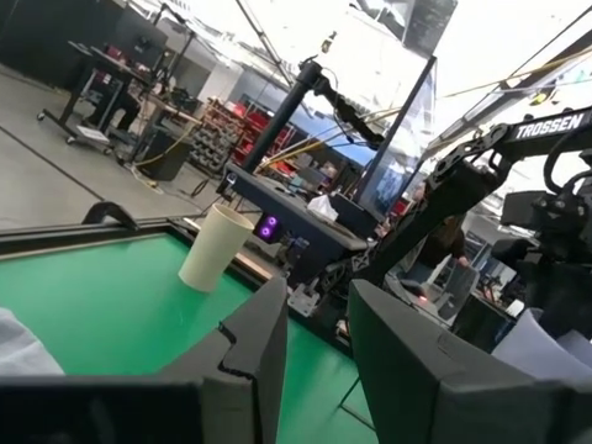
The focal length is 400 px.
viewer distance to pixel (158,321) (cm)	50.2
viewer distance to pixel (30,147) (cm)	302.0
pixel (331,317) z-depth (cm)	76.9
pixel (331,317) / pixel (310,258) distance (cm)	29.8
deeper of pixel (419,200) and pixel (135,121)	pixel (135,121)
